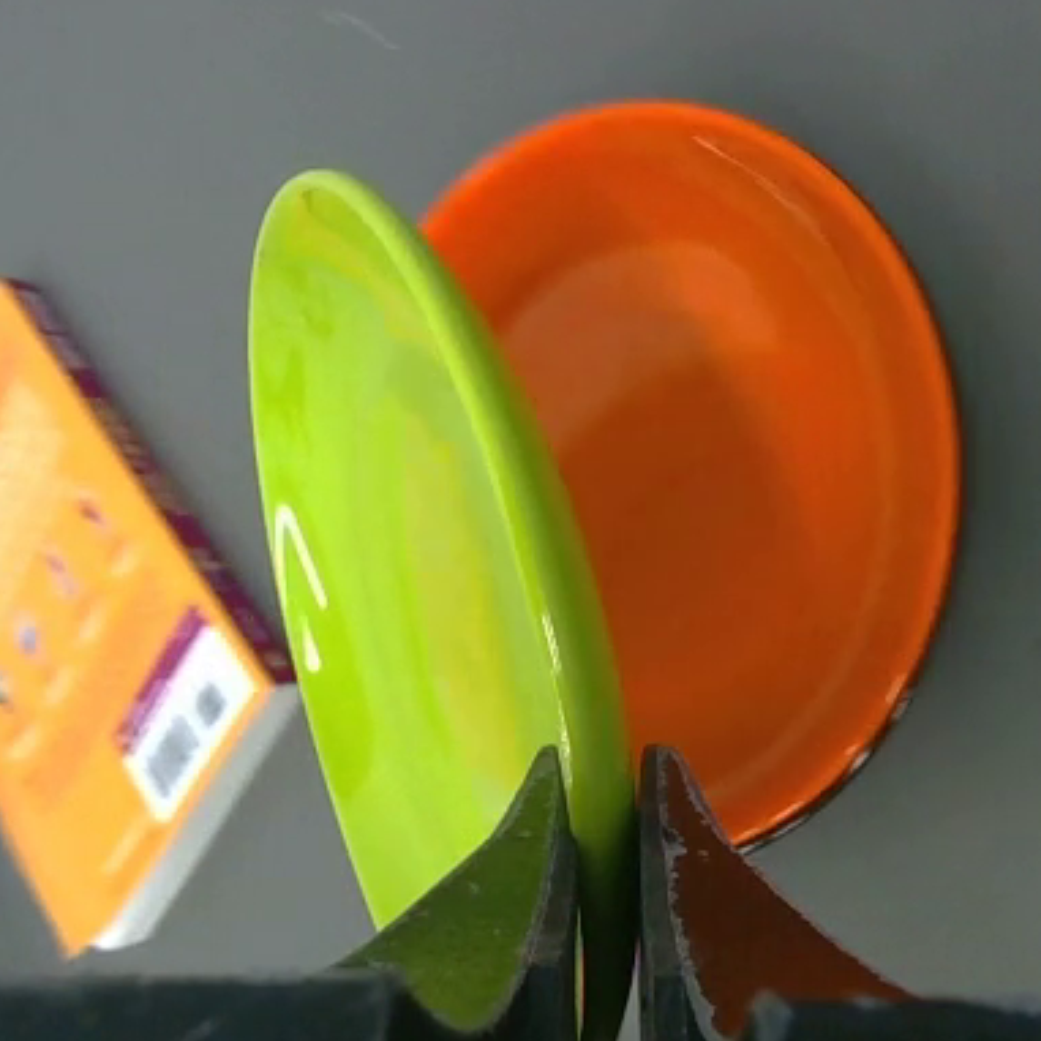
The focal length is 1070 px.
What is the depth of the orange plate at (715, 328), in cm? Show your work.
Real size ~ 13.3 cm
Edge pixels: (609, 107), (871, 745)
Size in pixels = sqrt((871 - 609)**2 + (745 - 107)**2) = 690 px
Depth = focal length * real size / size in pixels = 1070 * 13.3 / 690 = 20.6 cm
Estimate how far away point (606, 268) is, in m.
0.228
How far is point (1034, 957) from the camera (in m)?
0.197
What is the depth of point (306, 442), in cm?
21.7
